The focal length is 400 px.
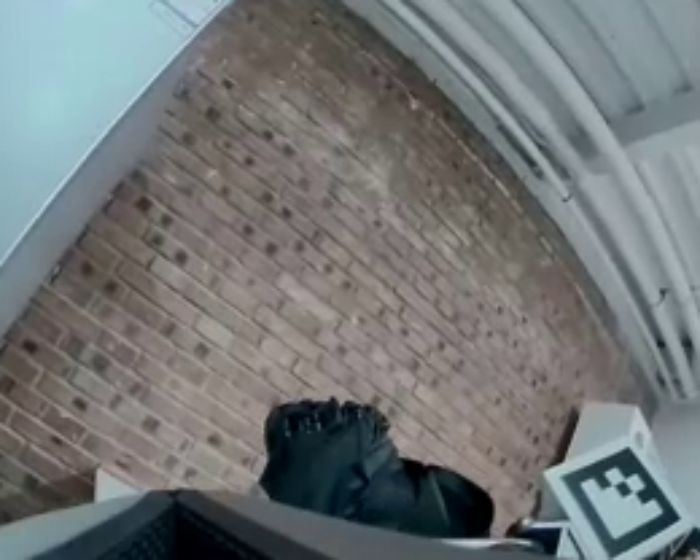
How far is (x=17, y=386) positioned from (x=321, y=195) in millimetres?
1024

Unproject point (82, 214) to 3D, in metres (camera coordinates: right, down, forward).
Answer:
(-0.482, -0.134, 0.637)

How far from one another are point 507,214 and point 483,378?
2.249 feet

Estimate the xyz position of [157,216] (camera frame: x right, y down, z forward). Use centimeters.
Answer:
(-48.3, -17.3, 96.9)

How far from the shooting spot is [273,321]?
1.130m

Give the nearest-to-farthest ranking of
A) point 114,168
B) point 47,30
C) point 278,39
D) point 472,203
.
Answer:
point 47,30, point 114,168, point 278,39, point 472,203

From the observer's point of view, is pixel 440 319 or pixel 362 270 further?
pixel 440 319

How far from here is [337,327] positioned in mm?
1252

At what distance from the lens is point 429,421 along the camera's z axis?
1.435m

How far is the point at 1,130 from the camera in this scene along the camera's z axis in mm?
299

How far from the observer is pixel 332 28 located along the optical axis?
56.93 inches

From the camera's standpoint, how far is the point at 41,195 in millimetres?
325

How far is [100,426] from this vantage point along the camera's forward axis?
32.14 inches

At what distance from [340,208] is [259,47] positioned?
0.594 meters

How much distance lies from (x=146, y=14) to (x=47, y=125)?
0.202 m

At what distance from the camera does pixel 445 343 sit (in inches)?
59.53

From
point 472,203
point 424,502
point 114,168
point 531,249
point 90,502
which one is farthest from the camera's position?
point 531,249

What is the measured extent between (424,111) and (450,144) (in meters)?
0.164

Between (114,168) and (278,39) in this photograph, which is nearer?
(114,168)

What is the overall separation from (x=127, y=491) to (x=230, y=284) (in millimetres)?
605

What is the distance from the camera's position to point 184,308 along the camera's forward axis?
0.983 metres

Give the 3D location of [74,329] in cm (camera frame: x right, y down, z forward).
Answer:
(-64.0, 12.0, 80.6)

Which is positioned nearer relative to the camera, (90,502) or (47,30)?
(47,30)
